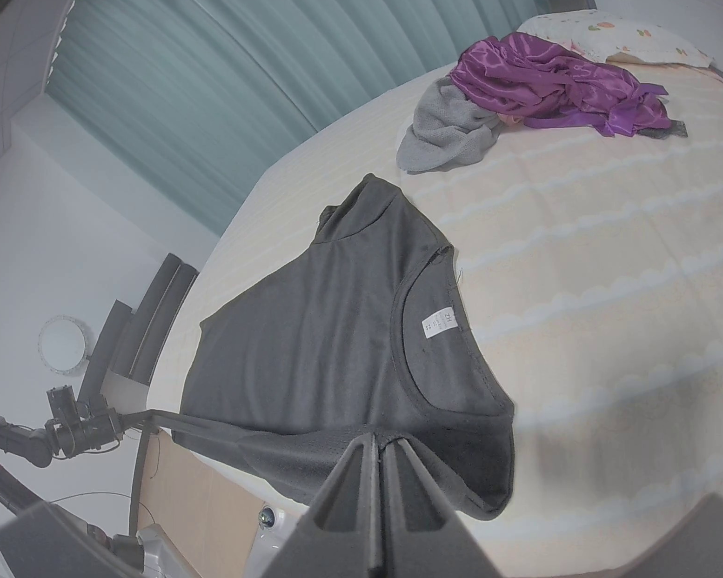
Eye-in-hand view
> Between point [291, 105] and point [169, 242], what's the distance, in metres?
1.695m
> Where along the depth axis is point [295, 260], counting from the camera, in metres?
0.436m
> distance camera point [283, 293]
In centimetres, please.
40.2cm
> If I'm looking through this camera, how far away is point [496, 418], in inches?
5.7in
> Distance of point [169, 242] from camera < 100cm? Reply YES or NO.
NO
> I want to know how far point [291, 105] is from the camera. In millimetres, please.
1337mm
